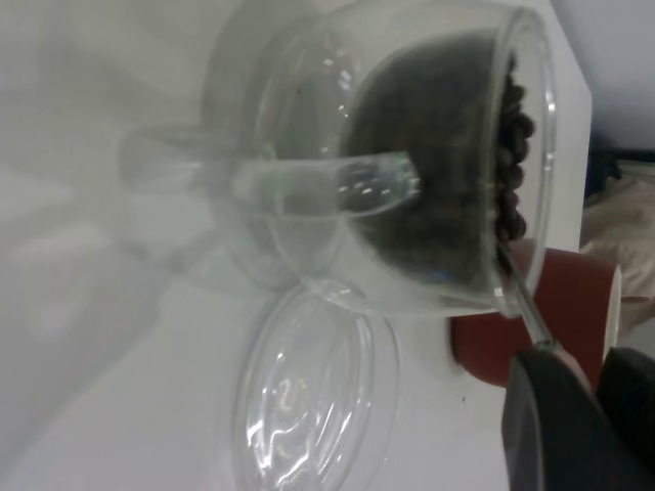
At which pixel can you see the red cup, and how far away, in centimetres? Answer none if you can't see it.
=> (559,317), 35.3cm
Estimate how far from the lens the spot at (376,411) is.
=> 31.3cm
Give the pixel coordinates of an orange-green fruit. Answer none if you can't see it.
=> none
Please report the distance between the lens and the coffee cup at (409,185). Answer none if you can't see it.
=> 16.4cm
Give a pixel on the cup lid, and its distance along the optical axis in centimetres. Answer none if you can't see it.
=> (311,398), 25.2cm
